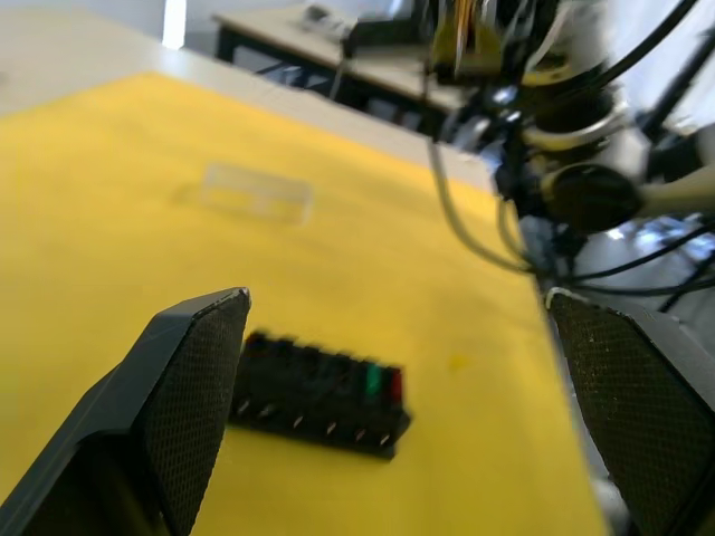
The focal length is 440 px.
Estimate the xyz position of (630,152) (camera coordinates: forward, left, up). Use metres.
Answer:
(0.336, -0.209, 0.087)

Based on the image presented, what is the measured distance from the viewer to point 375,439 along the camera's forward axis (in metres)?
0.224

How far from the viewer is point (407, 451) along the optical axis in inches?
9.49

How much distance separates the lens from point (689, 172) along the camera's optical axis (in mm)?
327

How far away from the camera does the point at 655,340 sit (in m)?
0.069

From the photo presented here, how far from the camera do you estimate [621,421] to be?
0.241 feet

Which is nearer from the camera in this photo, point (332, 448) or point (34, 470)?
point (34, 470)

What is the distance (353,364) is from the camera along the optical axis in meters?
0.239

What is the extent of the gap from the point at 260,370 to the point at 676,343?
181 millimetres

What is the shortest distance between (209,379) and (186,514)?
0.069 ft

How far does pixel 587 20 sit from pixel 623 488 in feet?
0.928

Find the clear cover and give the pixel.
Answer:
(256, 190)

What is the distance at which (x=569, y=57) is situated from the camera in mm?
275

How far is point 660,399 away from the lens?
6.5 cm

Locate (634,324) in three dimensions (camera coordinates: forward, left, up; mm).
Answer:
(74, -46, -10)

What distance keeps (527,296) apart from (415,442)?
0.182 meters

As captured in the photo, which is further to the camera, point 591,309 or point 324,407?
point 324,407

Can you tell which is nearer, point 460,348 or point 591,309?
point 591,309
